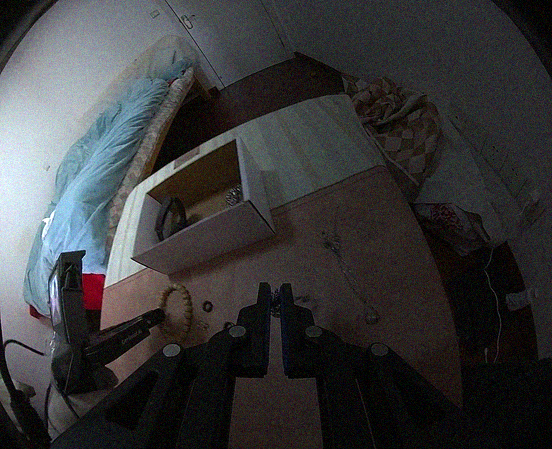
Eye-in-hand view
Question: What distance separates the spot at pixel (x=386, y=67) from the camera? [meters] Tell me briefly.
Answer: About 0.623 m.

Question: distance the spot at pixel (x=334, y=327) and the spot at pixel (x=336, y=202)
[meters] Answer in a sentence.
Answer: That's roughly 0.140 m.

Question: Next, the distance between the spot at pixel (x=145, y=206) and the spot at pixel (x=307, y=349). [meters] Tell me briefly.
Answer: Close to 0.311 m.

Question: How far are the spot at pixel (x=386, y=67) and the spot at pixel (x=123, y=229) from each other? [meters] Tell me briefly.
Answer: Best guess: 1.146 m.

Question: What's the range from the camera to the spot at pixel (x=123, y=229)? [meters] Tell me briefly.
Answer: Somewhere near 0.416 m.

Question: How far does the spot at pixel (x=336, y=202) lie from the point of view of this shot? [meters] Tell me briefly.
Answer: Close to 0.241 m.

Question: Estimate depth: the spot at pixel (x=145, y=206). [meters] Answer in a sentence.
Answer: Its depth is about 0.281 m.

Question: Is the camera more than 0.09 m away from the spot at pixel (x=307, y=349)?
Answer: no

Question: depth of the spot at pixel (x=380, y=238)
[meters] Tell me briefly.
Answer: Close to 0.202 m.

